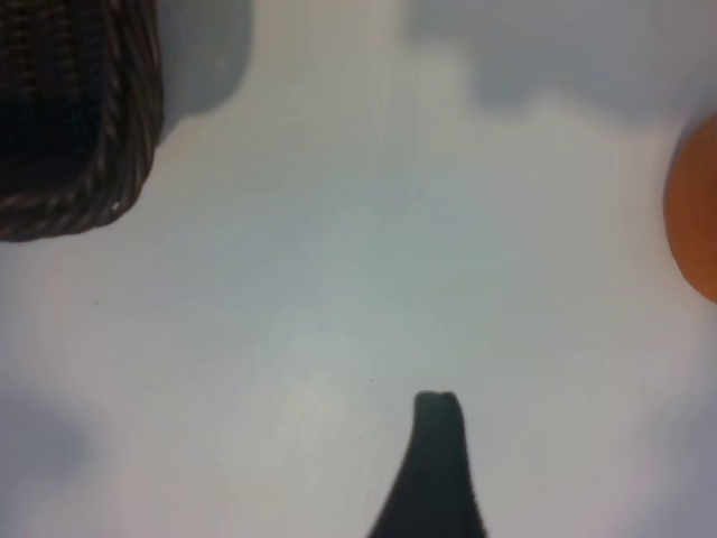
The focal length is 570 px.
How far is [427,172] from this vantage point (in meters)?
0.226

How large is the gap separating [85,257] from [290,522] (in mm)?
137

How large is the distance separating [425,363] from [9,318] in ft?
0.564

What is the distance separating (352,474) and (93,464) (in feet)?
0.352

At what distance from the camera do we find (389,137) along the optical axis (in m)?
0.227

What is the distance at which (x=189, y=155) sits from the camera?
0.232 metres

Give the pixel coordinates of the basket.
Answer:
(101, 178)

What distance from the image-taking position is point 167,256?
234 millimetres

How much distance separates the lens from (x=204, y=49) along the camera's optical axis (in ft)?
0.753

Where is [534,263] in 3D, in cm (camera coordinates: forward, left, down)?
(22.6, -6.8, 0.3)

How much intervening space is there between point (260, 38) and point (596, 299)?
0.167 metres

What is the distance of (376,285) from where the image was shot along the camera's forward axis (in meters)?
0.230

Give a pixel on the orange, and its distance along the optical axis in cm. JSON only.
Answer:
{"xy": [696, 213], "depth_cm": 21.0}

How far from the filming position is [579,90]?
0.222 meters

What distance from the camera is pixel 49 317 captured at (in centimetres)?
23.8

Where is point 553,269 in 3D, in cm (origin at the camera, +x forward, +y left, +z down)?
(22.6, -7.5, 0.5)
